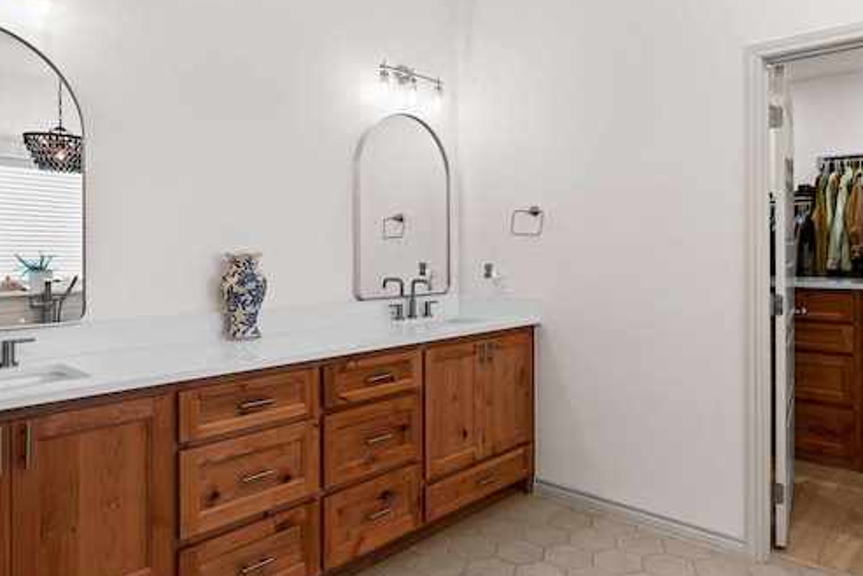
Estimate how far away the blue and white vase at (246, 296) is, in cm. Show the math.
Endpoints: (243, 252), (243, 339)
Physical span ≈ 33.8 cm
Apparent span = 339 − 252 = 87 px
Focal length ≈ 640 px
Distance = focal length × physical span ÷ apparent span = 640 × 33.8 ÷ 87 = 248.6 cm
